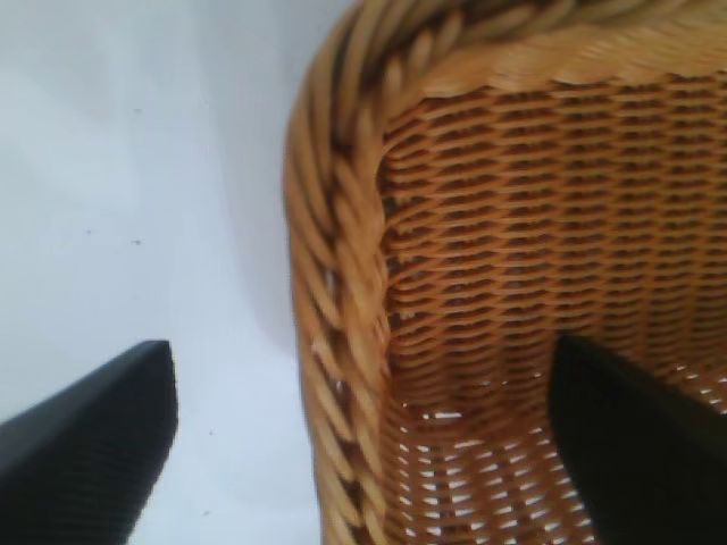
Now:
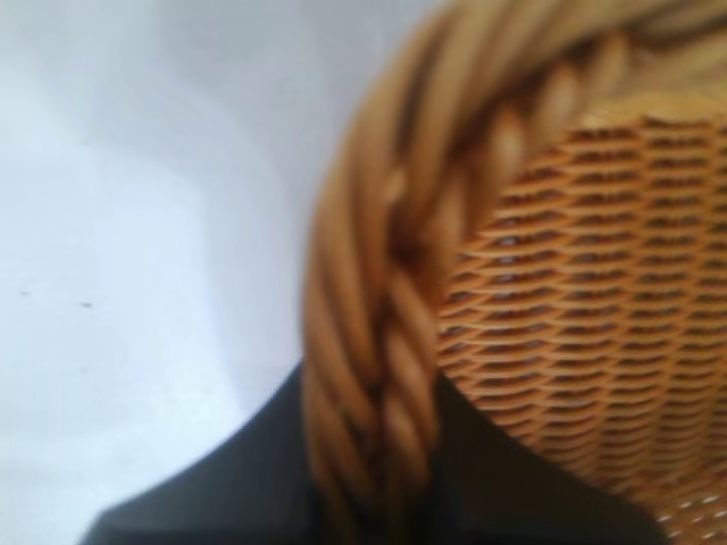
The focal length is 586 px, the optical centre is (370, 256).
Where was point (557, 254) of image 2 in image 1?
[495, 195]
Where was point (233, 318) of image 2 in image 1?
[238, 253]
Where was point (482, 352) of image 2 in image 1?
[439, 276]
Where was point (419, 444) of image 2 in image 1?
on the gripper
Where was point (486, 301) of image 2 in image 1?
[441, 233]
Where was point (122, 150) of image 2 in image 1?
[149, 113]
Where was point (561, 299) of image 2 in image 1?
[501, 232]
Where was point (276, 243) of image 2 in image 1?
[272, 191]
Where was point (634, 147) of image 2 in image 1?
[553, 107]
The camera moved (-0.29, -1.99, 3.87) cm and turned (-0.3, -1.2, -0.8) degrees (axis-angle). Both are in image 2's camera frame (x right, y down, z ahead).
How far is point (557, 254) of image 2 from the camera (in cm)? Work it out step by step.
In image 1: (495, 195)
Lens distortion: small
Without the rotation = (495, 195) rotated by (0.3, 1.2, 0.8) degrees = (509, 193)
Shift in y = 193 - 254 = -61 px
Pixels from centre = 193 - 256 = -63 px
Depth = (focal length · move down - pixels from centre · move ahead) / shift = (586 · (-1.99) - (-63) · 3.87) / (-61) = (-1166.14 - (-243.81)) / (-61) = -922.33 / (-61) = 15.1 cm
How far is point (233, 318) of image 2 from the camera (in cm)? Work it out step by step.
In image 1: (238, 253)
Lens distortion: small
Without the rotation = (238, 253) rotated by (0.3, 1.2, 0.8) degrees = (251, 248)
Shift in y = 248 - 318 = -70 px
Pixels from centre = 248 - 256 = -8 px
Depth = (focal length · move down - pixels from centre · move ahead) / shift = (586 · (-1.99) - (-8) · 3.87) / (-70) = (-1166.14 - (-30.96)) / (-70) = -1135.18 / (-70) = 16.2 cm
